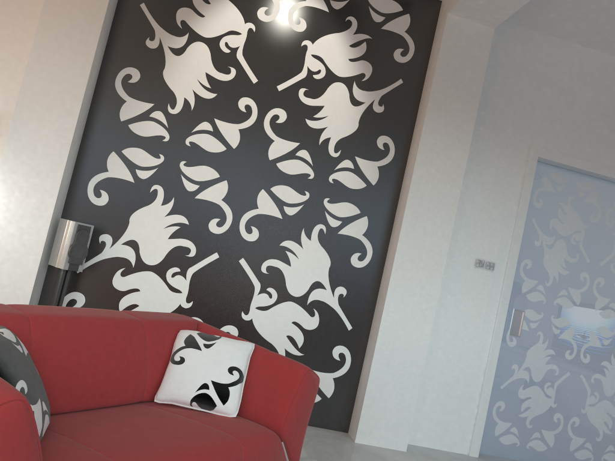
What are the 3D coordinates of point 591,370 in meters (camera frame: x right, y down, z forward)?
(2.41, 1.19, 4.52)

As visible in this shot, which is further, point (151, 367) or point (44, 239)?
point (44, 239)

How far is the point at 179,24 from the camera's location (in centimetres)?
396

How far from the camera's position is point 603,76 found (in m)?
4.53

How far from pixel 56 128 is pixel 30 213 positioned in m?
0.60

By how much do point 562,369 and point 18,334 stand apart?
413cm

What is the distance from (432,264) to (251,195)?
1451 mm

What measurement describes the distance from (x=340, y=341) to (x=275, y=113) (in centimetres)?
181

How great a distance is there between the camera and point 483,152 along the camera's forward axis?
432cm

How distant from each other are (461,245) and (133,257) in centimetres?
253

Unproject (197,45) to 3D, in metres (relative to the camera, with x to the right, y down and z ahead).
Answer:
(-0.82, -1.38, 3.97)

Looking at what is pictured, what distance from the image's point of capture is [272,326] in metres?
3.99

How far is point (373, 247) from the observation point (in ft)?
13.6

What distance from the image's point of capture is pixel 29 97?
3.58m

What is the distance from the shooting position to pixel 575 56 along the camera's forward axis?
4490 millimetres

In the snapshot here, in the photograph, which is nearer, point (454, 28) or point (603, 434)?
point (454, 28)

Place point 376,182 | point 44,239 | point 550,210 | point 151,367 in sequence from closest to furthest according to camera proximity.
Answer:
point 151,367, point 44,239, point 376,182, point 550,210

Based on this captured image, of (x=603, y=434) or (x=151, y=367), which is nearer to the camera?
(x=151, y=367)

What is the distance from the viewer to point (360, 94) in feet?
13.7

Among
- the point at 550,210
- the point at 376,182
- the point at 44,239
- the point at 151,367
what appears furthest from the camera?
the point at 550,210

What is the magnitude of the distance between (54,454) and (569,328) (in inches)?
162

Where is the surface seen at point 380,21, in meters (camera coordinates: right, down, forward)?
(0.58, -1.66, 4.22)

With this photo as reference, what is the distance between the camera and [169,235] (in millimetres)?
3895
